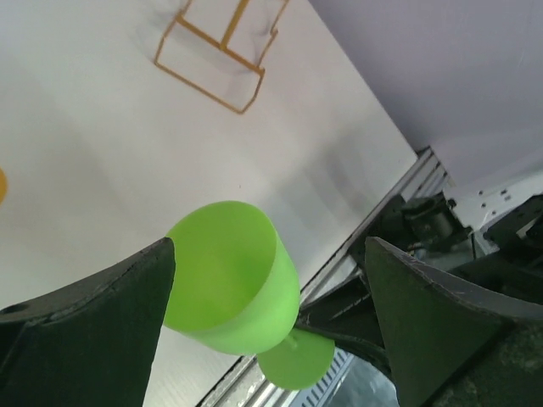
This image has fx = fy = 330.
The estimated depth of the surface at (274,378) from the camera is 29 centimeters.
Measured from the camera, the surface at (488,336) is 6 centimeters away.
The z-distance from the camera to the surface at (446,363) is 8 centimeters.
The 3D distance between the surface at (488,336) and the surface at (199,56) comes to 56 centimeters.
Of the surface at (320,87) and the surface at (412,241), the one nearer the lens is the surface at (412,241).
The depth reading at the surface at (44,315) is 7 centimeters.
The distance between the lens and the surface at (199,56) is 53 centimeters.
